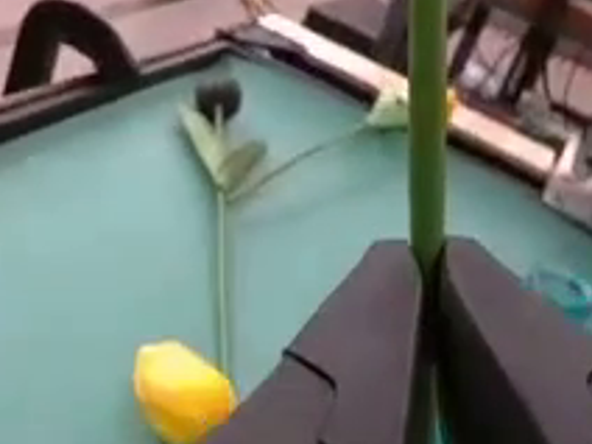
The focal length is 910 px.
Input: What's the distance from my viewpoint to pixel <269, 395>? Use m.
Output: 0.070 metres
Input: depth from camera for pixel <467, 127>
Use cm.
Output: 75.4 centimetres
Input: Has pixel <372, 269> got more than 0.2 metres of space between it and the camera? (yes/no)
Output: no
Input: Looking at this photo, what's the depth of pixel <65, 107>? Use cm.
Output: 56.9 centimetres
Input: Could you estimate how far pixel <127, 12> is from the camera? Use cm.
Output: 315.6 centimetres
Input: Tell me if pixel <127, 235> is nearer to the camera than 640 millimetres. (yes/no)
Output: yes
